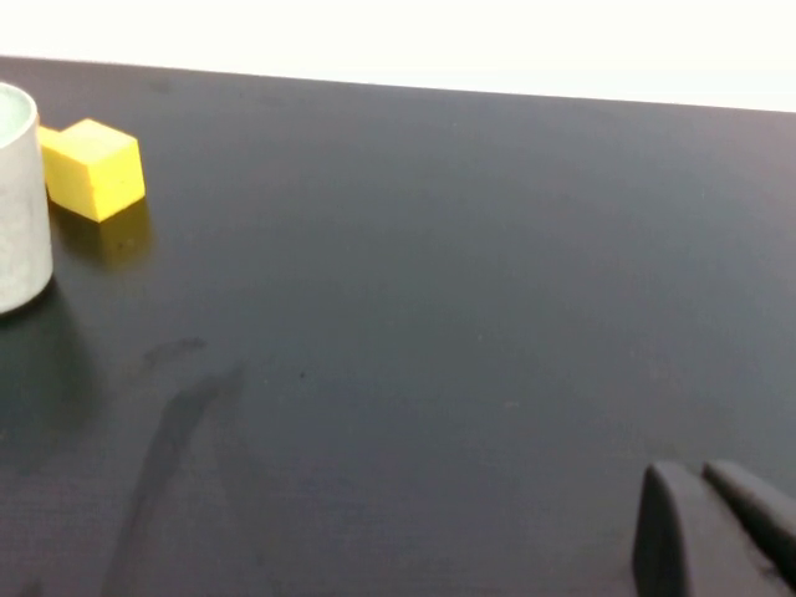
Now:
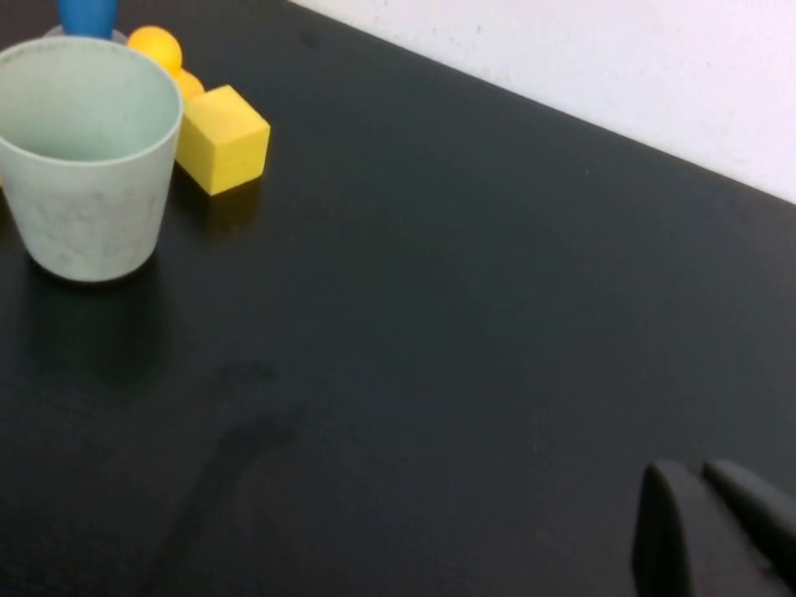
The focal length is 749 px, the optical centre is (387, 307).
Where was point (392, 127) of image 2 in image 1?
[261, 131]
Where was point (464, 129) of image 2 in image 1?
[330, 118]
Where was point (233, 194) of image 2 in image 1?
[121, 218]
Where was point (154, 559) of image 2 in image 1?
[123, 529]
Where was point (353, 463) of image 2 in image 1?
[308, 394]
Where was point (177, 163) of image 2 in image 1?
[56, 204]
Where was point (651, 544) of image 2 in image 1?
on the gripper
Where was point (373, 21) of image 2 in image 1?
[219, 62]
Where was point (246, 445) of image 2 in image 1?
[193, 408]
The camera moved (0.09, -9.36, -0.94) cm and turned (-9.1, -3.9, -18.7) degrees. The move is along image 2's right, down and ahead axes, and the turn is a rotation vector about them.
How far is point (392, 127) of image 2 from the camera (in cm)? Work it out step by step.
Match in image 1: (261, 131)
Lens distortion: small
With the camera's turn undone = (261, 131) rotated by (9.1, 3.9, 18.7) degrees = (392, -22)
Shift in y = -22 - 127 = -149 px
Pixels from centre = -22 - 307 = -329 px
Depth = (focal length × move down - pixels from centre × move ahead) / shift = (749 × (-9.36) - (-329) × (-0.94)) / (-149) = (-7010.64 - 309.26) / (-149) = -7319.9 / (-149) = 49.1 cm
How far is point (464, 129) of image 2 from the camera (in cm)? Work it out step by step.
Match in image 1: (330, 118)
Lens distortion: small
With the camera's turn undone = (330, 118) rotated by (9.1, 3.9, 18.7) degrees = (466, -13)
Shift in y = -13 - 129 = -142 px
Pixels from centre = -13 - 307 = -320 px
Depth = (focal length × move down - pixels from centre × move ahead) / shift = (749 × (-9.36) - (-320) × (-0.94)) / (-142) = (-7010.64 - 300.8) / (-142) = -7311.44 / (-142) = 51.5 cm
